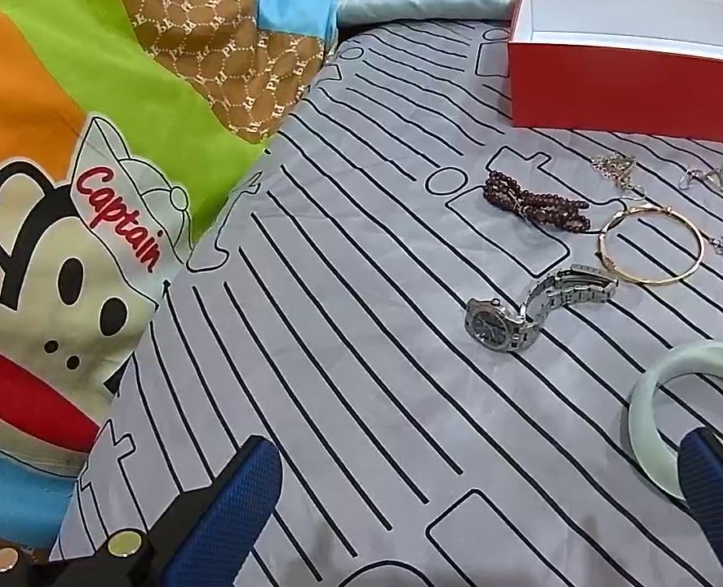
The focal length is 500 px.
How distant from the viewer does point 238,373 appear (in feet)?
0.826

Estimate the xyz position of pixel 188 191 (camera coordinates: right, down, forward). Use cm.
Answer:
(-13.4, -7.5, 36.2)

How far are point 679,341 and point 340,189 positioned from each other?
0.721ft

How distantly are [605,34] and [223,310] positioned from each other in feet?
1.344

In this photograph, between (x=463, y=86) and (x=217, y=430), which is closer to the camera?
(x=217, y=430)

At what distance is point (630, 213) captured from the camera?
25.0 cm

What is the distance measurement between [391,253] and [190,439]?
14.5cm

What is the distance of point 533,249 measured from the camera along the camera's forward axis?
0.254 metres

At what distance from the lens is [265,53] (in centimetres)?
49.8

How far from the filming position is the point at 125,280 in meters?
0.306

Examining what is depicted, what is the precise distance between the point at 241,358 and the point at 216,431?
4.2cm

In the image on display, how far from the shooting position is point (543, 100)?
29.9cm

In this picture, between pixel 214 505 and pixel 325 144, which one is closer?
pixel 214 505

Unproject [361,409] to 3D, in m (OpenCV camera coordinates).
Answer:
(-0.001, 0.052, 0.224)

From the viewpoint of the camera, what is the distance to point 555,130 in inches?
12.30

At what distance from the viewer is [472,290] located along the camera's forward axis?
248mm

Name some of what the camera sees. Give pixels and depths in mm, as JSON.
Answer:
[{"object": "red box", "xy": [663, 94], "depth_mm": 259}, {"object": "striped bedsheet", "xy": [392, 412], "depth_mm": 219}]

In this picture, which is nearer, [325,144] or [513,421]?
[513,421]
